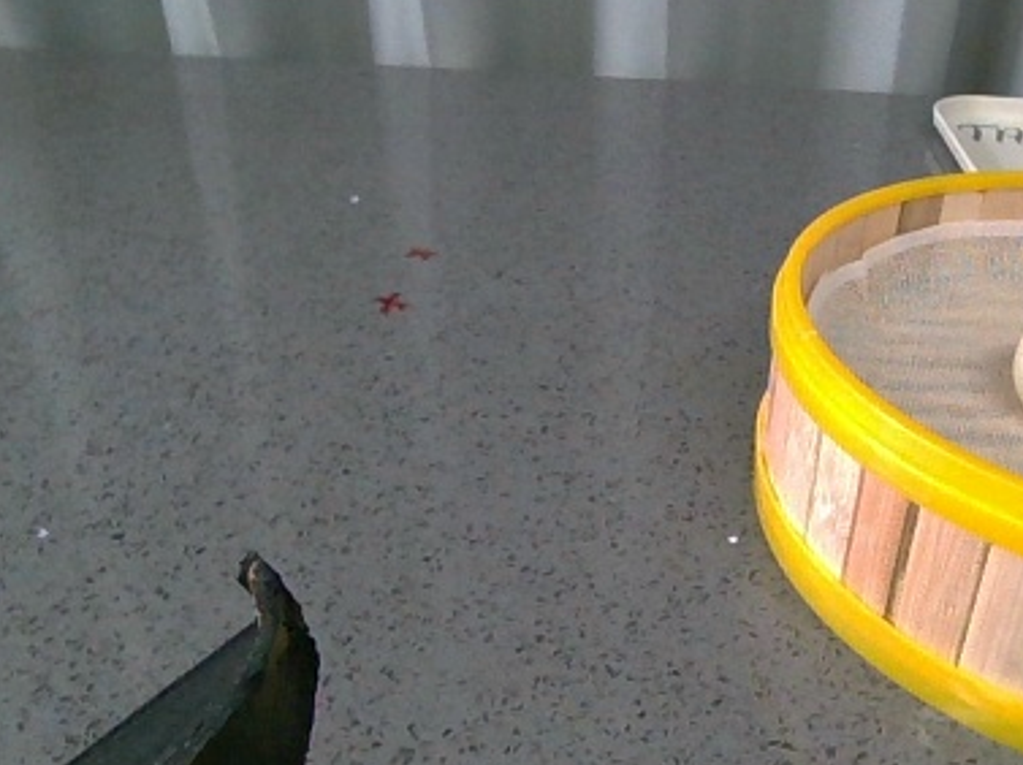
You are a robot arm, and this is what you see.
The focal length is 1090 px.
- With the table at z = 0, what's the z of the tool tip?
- 12.2 centimeters
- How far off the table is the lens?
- 19.3 centimeters
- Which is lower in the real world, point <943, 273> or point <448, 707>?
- point <448, 707>
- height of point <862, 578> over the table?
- 2.1 centimeters
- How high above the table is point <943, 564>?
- 3.9 centimeters
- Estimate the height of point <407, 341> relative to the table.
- 0.0 centimeters
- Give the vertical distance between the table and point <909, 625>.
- 1.7 centimeters
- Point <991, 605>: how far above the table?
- 3.5 centimeters
